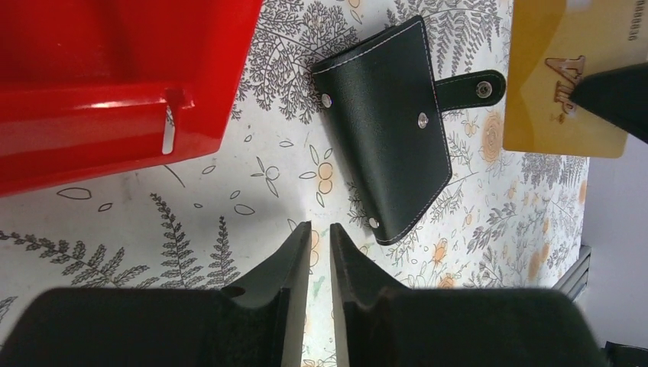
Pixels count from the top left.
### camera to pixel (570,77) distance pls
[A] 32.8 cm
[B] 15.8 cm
B

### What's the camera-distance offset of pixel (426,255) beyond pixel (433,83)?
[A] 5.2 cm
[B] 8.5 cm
A

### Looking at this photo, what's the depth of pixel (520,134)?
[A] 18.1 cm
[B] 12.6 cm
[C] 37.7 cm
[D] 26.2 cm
A

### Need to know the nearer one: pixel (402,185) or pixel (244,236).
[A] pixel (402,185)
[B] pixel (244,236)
B

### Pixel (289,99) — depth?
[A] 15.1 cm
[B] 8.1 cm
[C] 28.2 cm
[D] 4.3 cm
A

